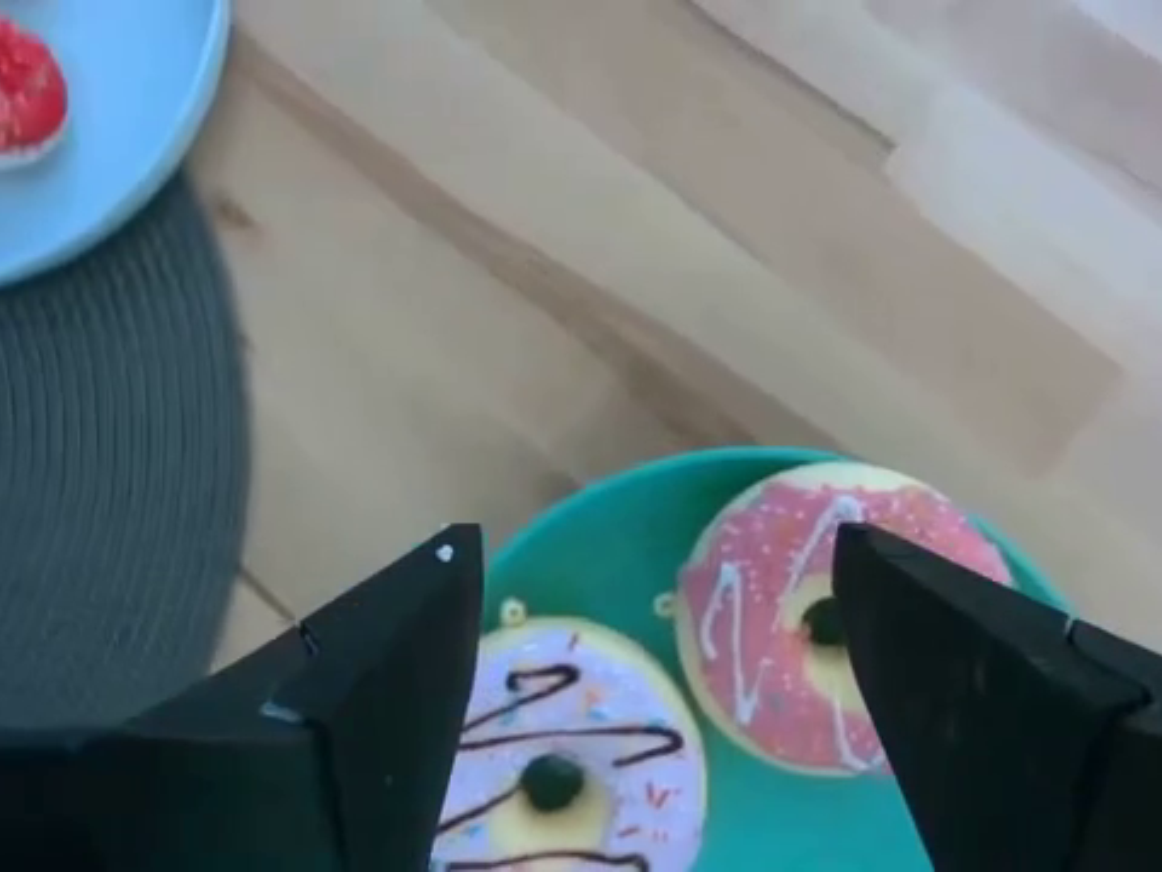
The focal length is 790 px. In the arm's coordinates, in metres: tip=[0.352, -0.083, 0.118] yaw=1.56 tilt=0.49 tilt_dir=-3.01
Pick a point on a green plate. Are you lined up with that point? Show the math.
Green plate: pixel (630, 604)
Spot straight below the gripper: (671, 548)
Offset right in the picture ≈ -0.012 m
Offset up in the picture ≈ -0.016 m
Picture right, in the arm's axes = (cos(yaw), sin(yaw)) = (cos(1.56), sin(1.56)) = (0.011, 1.000)
Picture up, in the arm's axes = (-sin(yaw), cos(yaw)) = (-1.000, 0.011)
Move = offset right × picture right + offset up × picture up = -0.012 × (0.011, 1.000) + (-0.016) × (-1.000, 0.011) = (0.016, -0.012) m
New position = tip + move = (0.352, -0.083) + (0.016, -0.012) = (0.368, -0.095) m
Distance to move = √(0.016² + (-0.012)²) = 0.02000 m
Lined up (within 0.02 m)? 0.02000 ≥ 0.02, so no
